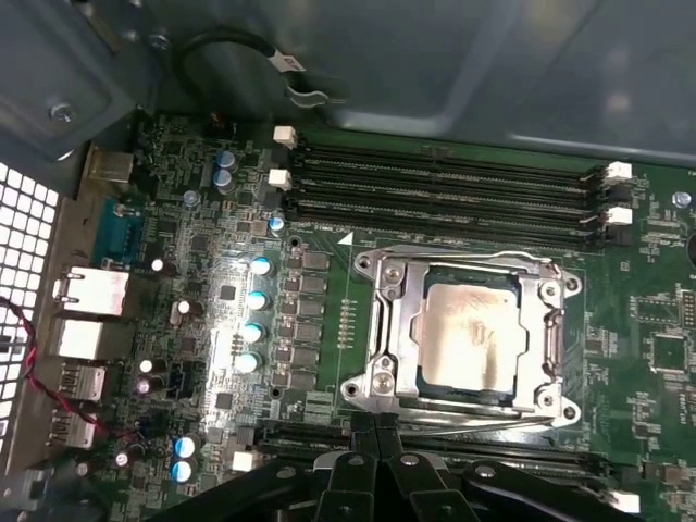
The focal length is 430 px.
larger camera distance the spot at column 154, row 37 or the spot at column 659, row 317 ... the spot at column 659, row 317
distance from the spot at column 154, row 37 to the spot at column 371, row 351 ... 0.145m
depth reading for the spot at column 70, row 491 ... 0.168m
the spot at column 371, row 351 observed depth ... 0.184m
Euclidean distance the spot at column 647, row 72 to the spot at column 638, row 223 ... 0.078m
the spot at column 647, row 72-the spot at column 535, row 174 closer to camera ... the spot at column 647, row 72
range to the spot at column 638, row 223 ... 0.200m
